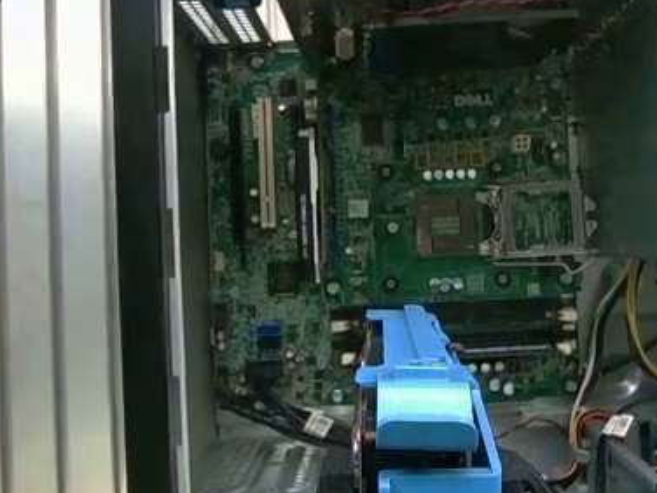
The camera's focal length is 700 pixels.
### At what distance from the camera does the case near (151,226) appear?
~31.7cm

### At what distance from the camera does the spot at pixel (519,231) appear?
~45.6cm

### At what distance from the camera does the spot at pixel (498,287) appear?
~45.9cm

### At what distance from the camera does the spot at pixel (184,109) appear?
~42.9cm

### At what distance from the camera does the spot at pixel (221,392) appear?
~44.2cm

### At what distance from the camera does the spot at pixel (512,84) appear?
~45.7cm

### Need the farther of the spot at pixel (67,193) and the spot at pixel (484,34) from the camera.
The spot at pixel (67,193)

